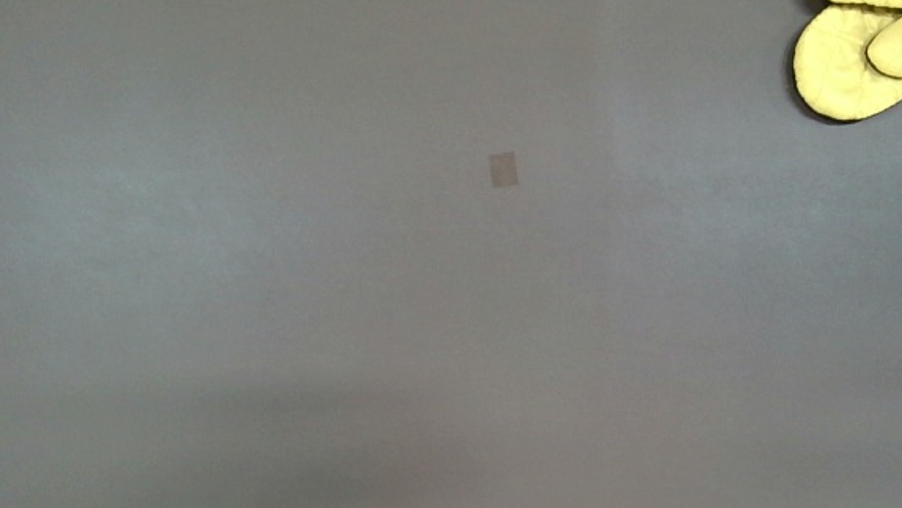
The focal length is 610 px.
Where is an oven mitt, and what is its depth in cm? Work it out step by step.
Pixel: (839, 84)
Edge pixels: (821, 13), (887, 107)
Size in the image = sqrt((887 - 821)^2 + (107 - 13)^2) = 115 px
Real size ≈ 9.9 cm
Distance from the camera = focal length * real size / size in the image = 610 * 9.9 / 115 = 52.5 cm
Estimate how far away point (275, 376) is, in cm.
58.0
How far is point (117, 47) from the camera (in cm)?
54.9
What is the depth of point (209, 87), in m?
0.55
